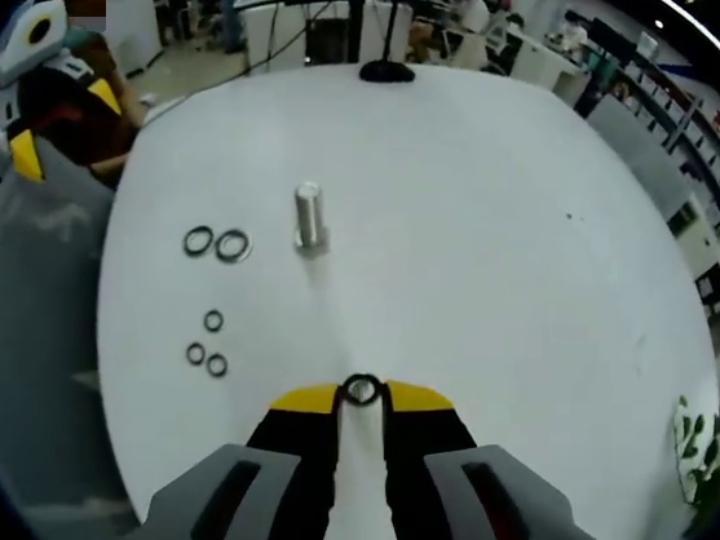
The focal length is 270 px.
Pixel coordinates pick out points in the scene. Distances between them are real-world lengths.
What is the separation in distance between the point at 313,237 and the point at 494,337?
17.9 cm

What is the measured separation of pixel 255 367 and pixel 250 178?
20.1 centimetres

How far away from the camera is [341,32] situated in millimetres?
1531

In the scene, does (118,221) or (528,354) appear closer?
(528,354)

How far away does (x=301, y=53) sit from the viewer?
153.0 cm

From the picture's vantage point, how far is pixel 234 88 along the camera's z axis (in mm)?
388

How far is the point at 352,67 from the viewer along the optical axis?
0.46 metres

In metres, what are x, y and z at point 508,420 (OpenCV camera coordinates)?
(0.126, 0.128, 0.181)

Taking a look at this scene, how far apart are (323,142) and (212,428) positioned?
1.073 feet

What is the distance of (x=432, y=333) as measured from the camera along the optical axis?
0.702 feet

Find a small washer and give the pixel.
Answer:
[363, 390]

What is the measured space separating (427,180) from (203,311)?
0.885 ft

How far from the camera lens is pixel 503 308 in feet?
0.76

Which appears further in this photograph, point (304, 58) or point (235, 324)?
point (304, 58)

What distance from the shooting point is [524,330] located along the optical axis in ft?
0.73

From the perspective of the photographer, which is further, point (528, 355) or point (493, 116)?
point (493, 116)

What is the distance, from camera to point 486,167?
0.33 metres

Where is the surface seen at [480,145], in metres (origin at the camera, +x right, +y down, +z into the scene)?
(0.184, -0.187, 0.356)
